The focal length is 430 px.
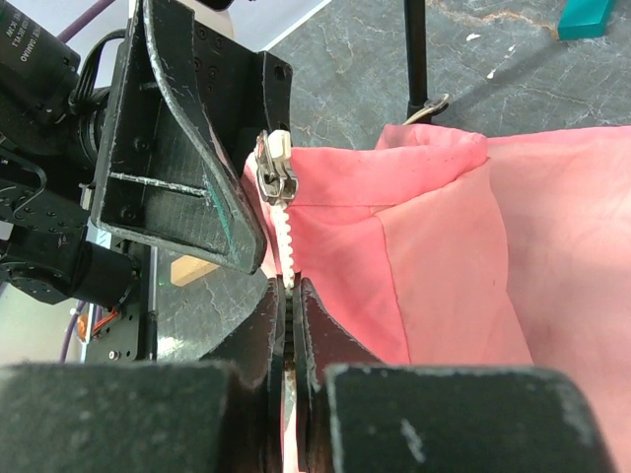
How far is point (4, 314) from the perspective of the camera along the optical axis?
656 mm

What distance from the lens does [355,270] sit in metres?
0.169

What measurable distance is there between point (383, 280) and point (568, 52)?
240 mm

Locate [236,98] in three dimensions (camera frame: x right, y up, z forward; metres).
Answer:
(-0.039, 0.068, 0.207)

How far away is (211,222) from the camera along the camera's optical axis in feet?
0.500

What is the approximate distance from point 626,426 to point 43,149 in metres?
0.328

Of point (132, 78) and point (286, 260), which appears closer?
point (286, 260)

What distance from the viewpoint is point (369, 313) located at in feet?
0.564

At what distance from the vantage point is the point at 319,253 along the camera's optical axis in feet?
0.529

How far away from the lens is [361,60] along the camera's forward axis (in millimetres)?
417

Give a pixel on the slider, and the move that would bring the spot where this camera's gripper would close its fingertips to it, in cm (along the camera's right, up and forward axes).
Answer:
(278, 169), offset (-0.3, 3.8, -2.0)

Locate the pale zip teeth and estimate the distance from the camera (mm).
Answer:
(286, 232), 135 mm

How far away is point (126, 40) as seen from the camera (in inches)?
6.72

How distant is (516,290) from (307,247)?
0.145 meters

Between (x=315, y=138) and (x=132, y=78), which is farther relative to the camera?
(x=315, y=138)

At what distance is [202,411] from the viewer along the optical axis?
0.031 meters

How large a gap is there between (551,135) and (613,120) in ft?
0.114

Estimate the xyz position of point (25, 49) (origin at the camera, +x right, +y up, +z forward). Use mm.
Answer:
(-145, 93, 204)

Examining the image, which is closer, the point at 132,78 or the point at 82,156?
the point at 132,78
